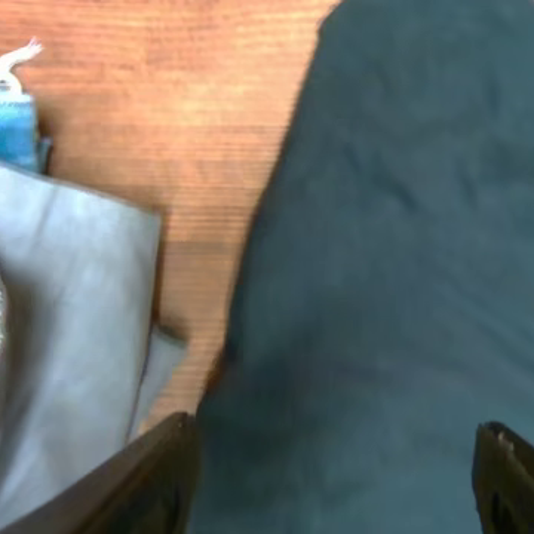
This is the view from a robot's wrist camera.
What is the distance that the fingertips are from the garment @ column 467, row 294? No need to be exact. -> Distance is 17 cm.
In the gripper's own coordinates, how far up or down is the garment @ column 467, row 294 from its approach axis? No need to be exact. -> The gripper should go 5 cm down.
